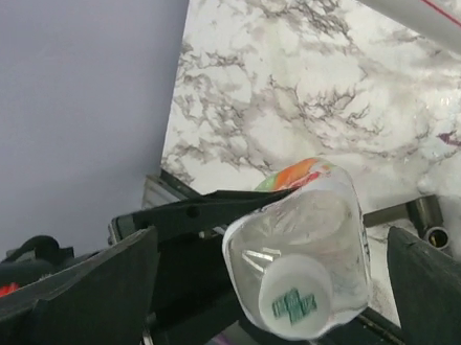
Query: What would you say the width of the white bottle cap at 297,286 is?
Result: 29 millimeters
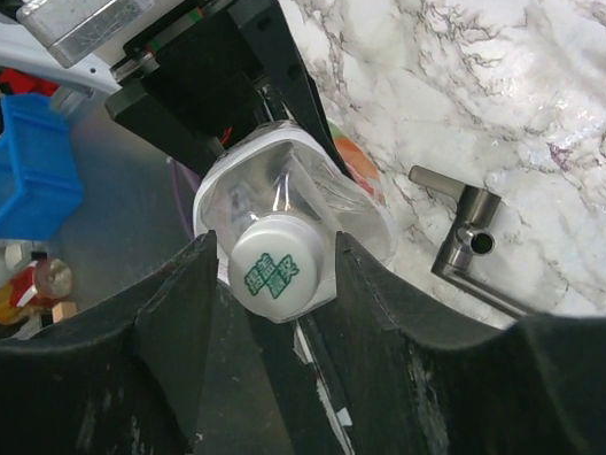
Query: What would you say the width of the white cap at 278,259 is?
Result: 27 millimeters
